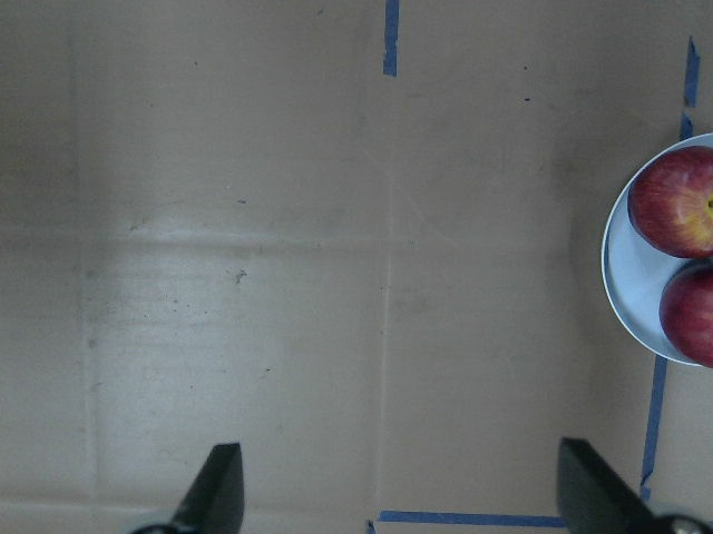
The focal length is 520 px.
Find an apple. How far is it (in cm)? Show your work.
Location: (672, 191)
Endpoints: (670, 151), (670, 254)
Size in the image = 254 - 151 = 103 px
True size ≈ 7.3 cm
Distance = focal length * true size / size in the image = 520 * 7.3 / 103 = 36.9 cm
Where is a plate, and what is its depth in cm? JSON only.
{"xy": [637, 272], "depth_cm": 41.5}
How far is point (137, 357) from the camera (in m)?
0.436
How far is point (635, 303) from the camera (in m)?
0.417
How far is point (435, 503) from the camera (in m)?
0.453
